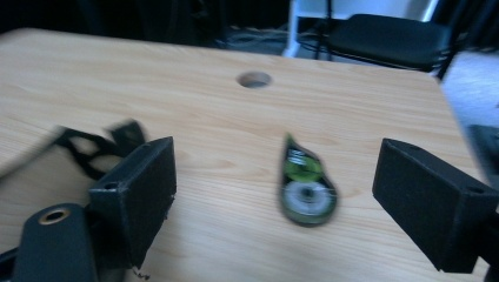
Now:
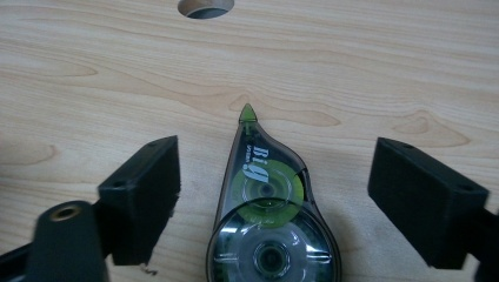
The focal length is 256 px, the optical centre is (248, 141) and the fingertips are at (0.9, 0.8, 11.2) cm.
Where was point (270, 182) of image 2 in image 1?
[307, 164]
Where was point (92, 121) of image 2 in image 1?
[202, 140]
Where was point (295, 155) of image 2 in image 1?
[317, 156]
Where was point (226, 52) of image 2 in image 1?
[270, 107]
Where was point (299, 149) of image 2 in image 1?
[318, 154]
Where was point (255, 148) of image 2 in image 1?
[296, 151]
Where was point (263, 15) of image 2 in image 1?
[290, 87]
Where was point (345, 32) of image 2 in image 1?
[338, 97]
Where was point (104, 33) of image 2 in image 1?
[197, 95]
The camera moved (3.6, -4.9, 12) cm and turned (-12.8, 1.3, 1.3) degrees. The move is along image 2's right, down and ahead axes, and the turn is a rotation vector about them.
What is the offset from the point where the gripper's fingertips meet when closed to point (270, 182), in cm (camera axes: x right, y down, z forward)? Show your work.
Same point in image 1: (307, 164)
Lens distortion: small
With the camera's turn undone = (307, 164) rotated by (12.8, -1.3, -1.3) degrees = (301, 105)
Shift in y = 105 - 182 = -77 px
Pixels from centre = 105 - 141 = -36 px
Depth = (focal length * move down - pixels from centre * move ahead) / shift = (256 * (-4.9) - (-36) * 12) / (-77) = (-1254.4 - (-432)) / (-77) = -822.4 / (-77) = 10.7 cm
Right of the camera = (x - centre x) * depth / focal length = (270 - 248) * 10.7 / 256 = 0.9 cm
Down from the camera = (y - centre y) * depth / focal length = (182 - 141) * 10.7 / 256 = 1.7 cm
From the fingertips = (right, down, depth) - fingertips = (0.9, 1.7, 10.7) - (0.9, 0.8, 11.2) = (0.0, 0.9, -0.5) cm
Is that point where the fingertips would close? yes
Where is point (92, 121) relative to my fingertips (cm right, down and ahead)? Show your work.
Same point in image 1: (202, 140)
Lens distortion: small
With the camera's turn undone = (202, 140) rotated by (12.8, -1.3, -1.3) degrees = (194, 83)
Shift in x = 194 - 92 = 102 px
Pixels from centre = 194 - 248 = -54 px
Depth = (focal length * move right - pixels from centre * move ahead) / shift = (256 * 3.6 - (-54) * 12) / 102 = (921.6 - (-648)) / 102 = 1569.6 / 102 = 15.4 cm
Right of the camera = (x - centre x) * depth / focal length = (92 - 248) * 15.4 / 256 = -9.4 cm
Down from the camera = (y - centre y) * depth / focal length = (121 - 141) * 15.4 / 256 = -1.2 cm
From the fingertips = (right, down, depth) - fingertips = (-9.4, -1.2, 15.4) - (0.9, 0.8, 11.2) = (-10.3, -2.0, 4.2) cm
Is that point where the fingertips would close? no
